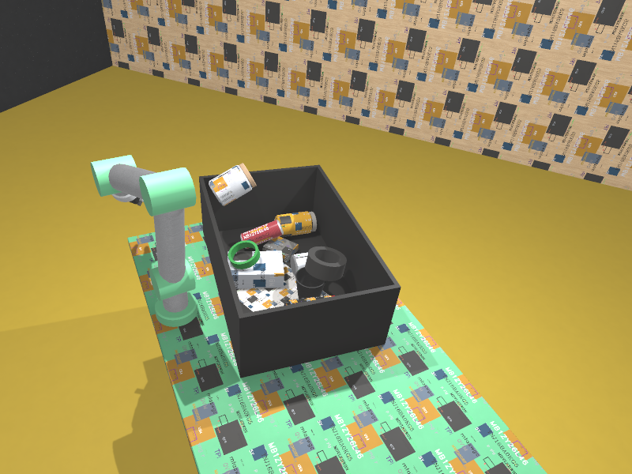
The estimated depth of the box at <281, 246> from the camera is 1.52 m.
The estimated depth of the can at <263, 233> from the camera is 1.50 m.
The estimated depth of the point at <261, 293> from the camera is 1.39 m.
